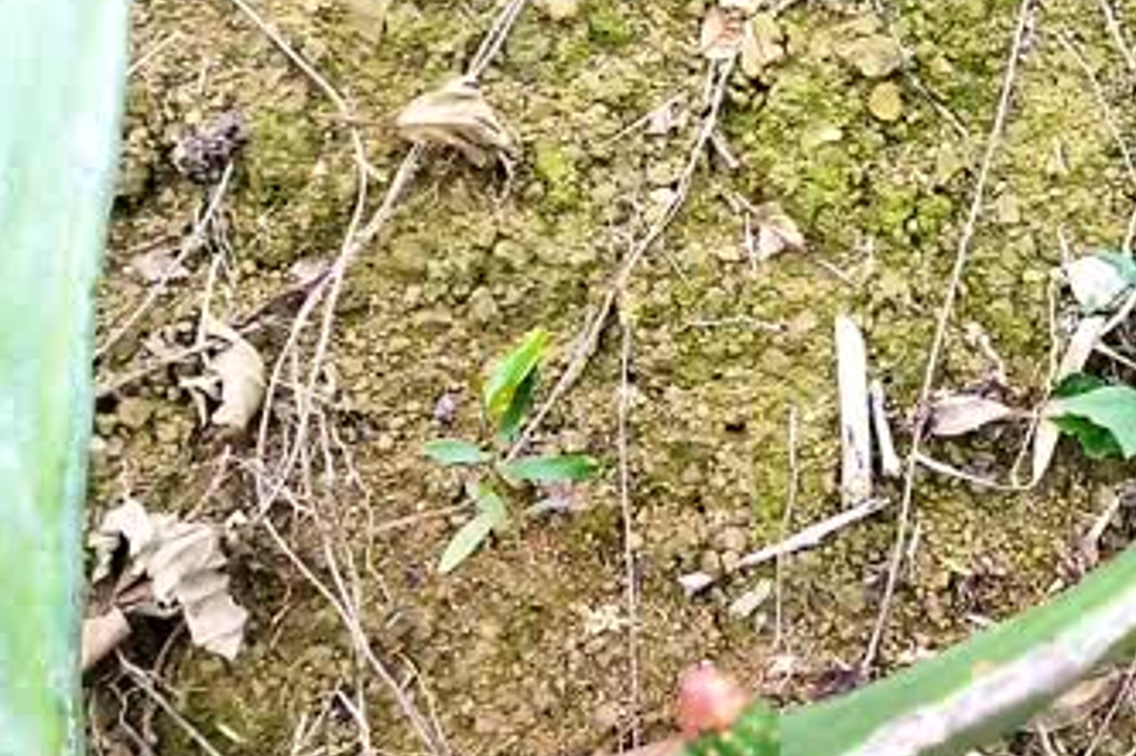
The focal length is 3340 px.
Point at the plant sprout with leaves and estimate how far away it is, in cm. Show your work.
Position in the image: (504, 432)
Opposite edges: (453, 569), (538, 330)
Span in the image = √((538 − 453)² + (569 − 330)²) = 254 px
True span ≈ 7.0 cm
Distance = focal length × true span / span in the image = 3340 × 7.0 / 254 = 92.0 cm
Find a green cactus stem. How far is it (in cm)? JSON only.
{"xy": [956, 682], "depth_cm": 64.1}
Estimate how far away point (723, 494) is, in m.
0.93
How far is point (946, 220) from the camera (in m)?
0.96
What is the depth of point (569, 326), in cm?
94.2
